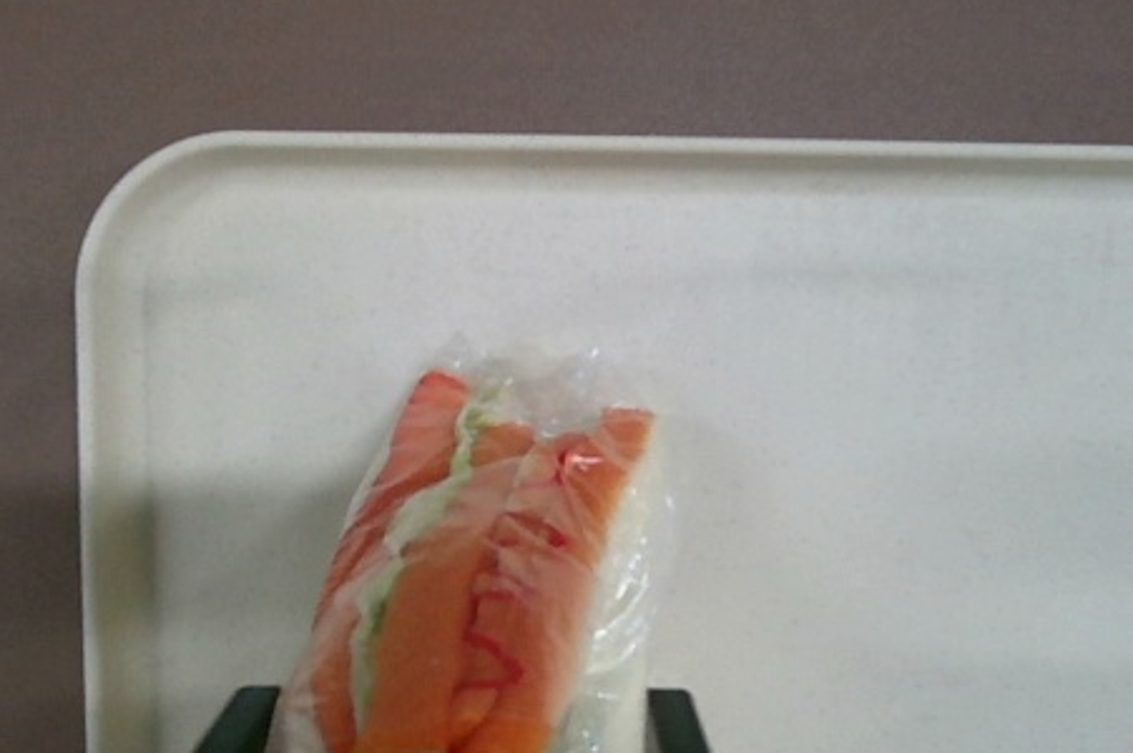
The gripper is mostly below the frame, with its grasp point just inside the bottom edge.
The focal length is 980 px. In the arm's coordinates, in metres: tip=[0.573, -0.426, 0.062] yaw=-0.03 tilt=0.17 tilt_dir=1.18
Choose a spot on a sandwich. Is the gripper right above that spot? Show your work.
Sandwich: pixel (486, 633)
Spot straight below the gripper: (469, 731)
Gap right in the picture ≈ 0.002 m
Gap up in the picture ≈ 0.023 m
Picture right, in the arm's axes = (cos(yaw), sin(yaw)) = (cos(-0.03), sin(-0.03)) = (1.000, -0.030)
Picture up, in the arm's axes = (-sin(yaw), cos(yaw)) = (0.030, 1.000)
Move = gap right × picture right + gap up × picture up = 0.002 × (1.000, -0.030) + 0.023 × (0.030, 1.000) = (0.003, 0.023) m
Target = tip + move = (0.573, -0.426) + (0.003, 0.023) = (0.576, -0.403) m
Length of the move = √(0.003² + 0.023²) = 0.023 m
Lined up (within 0.02 m)? 0.023 ≥ 0.02, so no
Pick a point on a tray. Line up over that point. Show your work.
Tray: pixel (986, 432)
Spot straight below the gripper: (469, 731)
Gap right in the picture ≈ 0.121 m
Gap up in the picture ≈ 0.049 m
Picture right, in the arm's axes = (cos(yaw), sin(yaw)) = (cos(-0.03), sin(-0.03)) = (1.000, -0.030)
Picture up, in the arm's axes = (-sin(yaw), cos(yaw)) = (0.030, 1.000)
Move = gap right × picture right + gap up × picture up = 0.121 × (1.000, -0.030) + 0.049 × (0.030, 1.000) = (0.122, 0.045) m
Target = tip + move = (0.573, -0.426) + (0.122, 0.045) = (0.695, -0.381) m
Length of the move = √(0.122² + 0.045²) = 0.130 m
Lined up before moving (within 0.02 m)? 0.130 ≥ 0.02, so no
